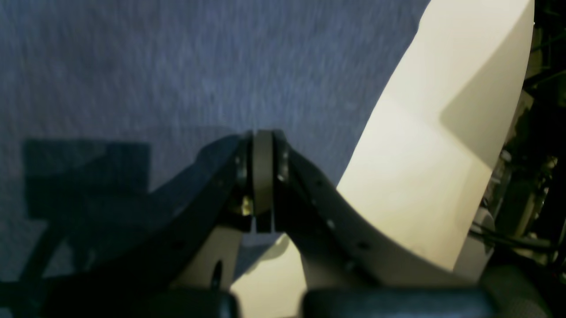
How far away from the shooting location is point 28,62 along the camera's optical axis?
84mm

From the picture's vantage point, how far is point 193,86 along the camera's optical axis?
0.368ft

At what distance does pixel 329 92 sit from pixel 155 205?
4.61 inches

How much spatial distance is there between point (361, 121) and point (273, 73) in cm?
7.8

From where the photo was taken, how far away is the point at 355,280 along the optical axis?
5.4cm

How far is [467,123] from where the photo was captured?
0.265 meters

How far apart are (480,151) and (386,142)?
199mm

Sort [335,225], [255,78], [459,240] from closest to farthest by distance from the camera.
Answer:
1. [335,225]
2. [255,78]
3. [459,240]

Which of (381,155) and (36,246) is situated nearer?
(36,246)

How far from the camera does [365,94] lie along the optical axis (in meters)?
0.171

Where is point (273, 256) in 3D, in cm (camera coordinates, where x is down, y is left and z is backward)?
(6.6, 0.6, -16.5)

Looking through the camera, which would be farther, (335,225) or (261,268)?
(261,268)

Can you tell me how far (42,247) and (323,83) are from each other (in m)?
0.156

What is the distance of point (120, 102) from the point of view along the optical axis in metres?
0.097

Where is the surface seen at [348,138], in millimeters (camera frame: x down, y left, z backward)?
(-15, -46, -173)

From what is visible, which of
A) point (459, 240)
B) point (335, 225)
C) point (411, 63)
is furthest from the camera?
point (459, 240)

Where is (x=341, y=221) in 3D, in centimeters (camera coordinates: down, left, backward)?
(1.7, -1.6, -6.6)

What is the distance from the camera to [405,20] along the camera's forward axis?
17.2cm

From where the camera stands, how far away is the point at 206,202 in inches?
2.89

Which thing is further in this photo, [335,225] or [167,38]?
[167,38]

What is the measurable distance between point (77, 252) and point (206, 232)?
0.081 metres

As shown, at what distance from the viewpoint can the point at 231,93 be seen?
0.122m

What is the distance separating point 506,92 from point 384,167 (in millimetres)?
235
